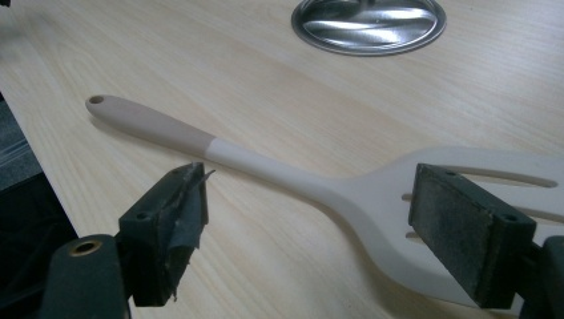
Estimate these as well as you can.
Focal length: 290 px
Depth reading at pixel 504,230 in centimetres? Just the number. 6.4
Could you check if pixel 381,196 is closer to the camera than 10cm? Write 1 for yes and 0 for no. 0
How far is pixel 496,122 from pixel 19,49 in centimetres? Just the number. 44.5
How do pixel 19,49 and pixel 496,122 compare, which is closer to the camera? pixel 496,122
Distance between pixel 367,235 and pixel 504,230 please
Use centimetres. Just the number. 8.9
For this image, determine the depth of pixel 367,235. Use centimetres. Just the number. 14.9
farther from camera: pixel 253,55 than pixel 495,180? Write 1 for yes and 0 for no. 1
